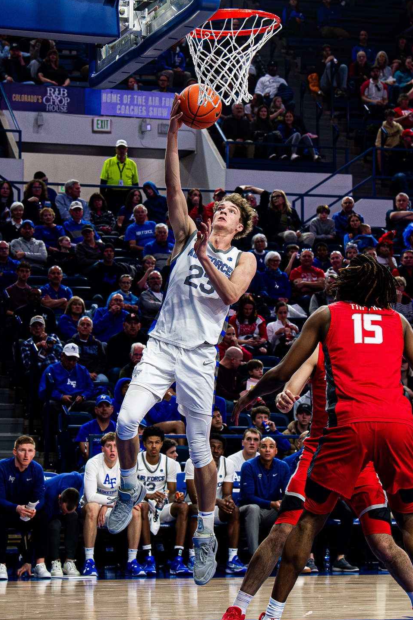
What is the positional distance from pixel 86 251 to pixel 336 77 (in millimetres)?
10915

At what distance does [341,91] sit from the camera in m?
21.3

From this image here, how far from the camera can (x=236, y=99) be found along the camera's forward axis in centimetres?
612

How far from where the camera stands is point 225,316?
18.4ft

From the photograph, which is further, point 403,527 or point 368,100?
point 368,100

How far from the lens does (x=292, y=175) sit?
18.5 m

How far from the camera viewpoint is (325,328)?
4.55m

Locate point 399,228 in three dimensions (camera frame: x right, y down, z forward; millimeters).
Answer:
(3734, -1575, 16377)

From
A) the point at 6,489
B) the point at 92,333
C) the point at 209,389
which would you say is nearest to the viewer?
the point at 209,389

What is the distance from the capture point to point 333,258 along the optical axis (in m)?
13.7

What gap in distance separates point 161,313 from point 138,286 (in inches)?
275

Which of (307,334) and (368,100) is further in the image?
(368,100)

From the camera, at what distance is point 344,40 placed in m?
23.3

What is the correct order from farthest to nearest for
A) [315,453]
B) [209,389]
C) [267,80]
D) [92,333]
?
[267,80] > [92,333] > [209,389] > [315,453]

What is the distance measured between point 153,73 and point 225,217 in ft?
49.9

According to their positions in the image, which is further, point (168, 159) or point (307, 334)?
point (168, 159)

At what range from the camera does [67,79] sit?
18.1m

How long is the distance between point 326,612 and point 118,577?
10.7ft

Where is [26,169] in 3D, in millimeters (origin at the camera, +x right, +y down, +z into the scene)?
(-3891, -3041, 18346)

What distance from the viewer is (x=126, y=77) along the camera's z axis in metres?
6.39

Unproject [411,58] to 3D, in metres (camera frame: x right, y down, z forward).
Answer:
(5.20, -6.41, 21.58)

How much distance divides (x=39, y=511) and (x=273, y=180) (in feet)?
36.5

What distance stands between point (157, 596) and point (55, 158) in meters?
13.0
